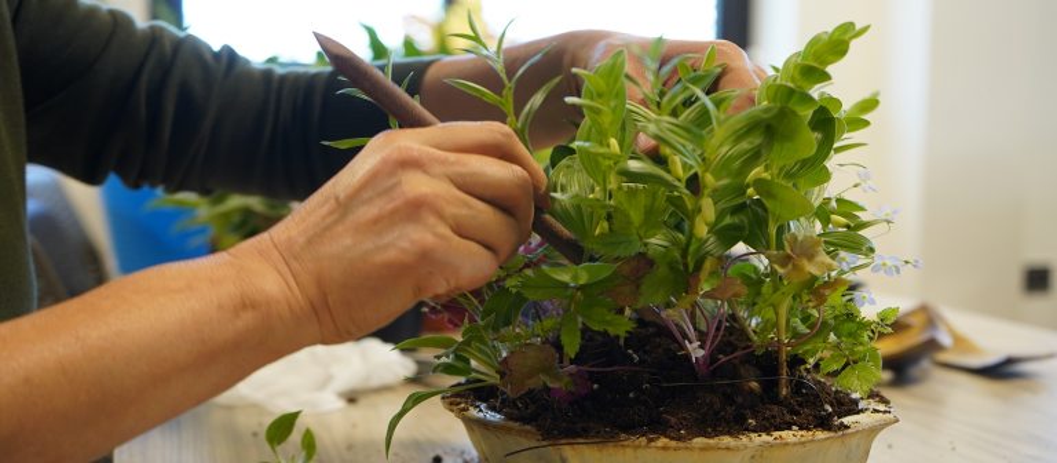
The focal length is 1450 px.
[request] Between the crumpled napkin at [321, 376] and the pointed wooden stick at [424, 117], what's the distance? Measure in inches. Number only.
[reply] 19.6
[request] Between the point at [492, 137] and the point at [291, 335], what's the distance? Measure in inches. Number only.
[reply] 5.7
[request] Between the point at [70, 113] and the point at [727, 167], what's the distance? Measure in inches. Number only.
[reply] 26.6
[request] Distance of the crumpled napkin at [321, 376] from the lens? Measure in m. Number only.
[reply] 1.230
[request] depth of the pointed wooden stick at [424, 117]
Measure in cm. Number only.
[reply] 78.3
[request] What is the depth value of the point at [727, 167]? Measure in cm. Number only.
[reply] 71.6
